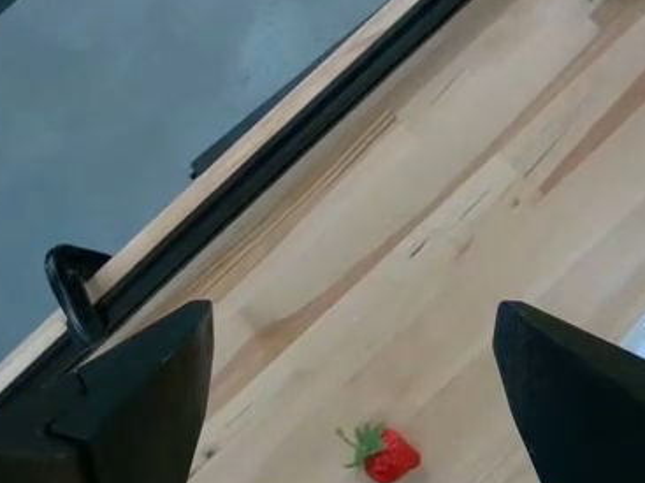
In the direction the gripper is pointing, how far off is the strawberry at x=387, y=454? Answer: Roughly 18.2 cm.
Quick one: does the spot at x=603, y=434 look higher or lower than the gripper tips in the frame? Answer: Lower.
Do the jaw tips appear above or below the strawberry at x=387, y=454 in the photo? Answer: Above.
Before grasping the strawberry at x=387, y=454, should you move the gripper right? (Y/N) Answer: Y
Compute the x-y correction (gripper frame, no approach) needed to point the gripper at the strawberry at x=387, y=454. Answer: Right: 3.3 cm and down: 19.0 cm.
